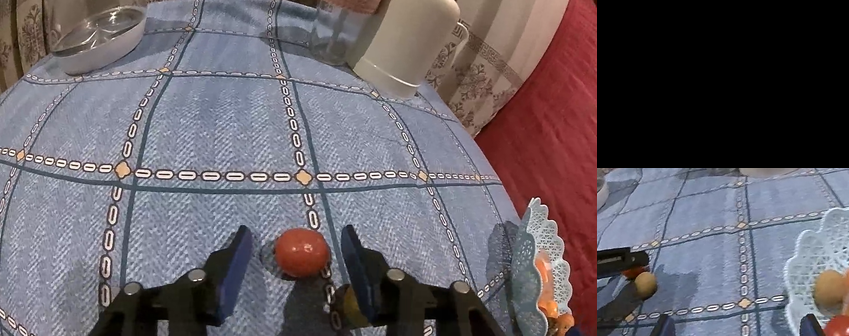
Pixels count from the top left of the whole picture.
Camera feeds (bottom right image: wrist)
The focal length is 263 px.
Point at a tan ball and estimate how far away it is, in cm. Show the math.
Pixel: (645, 284)
Opposite edges: (643, 271), (649, 297)
Size in pixels = √((649 − 643)² + (297 − 271)²) = 27 px
Real size ≈ 2.9 cm
Depth = focal length × real size ÷ size in pixels = 263 × 2.9 ÷ 27 = 28.2 cm
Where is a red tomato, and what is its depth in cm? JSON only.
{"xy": [845, 330], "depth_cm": 15.1}
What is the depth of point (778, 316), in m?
0.222
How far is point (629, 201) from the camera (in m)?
0.501
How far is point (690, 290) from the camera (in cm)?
27.5
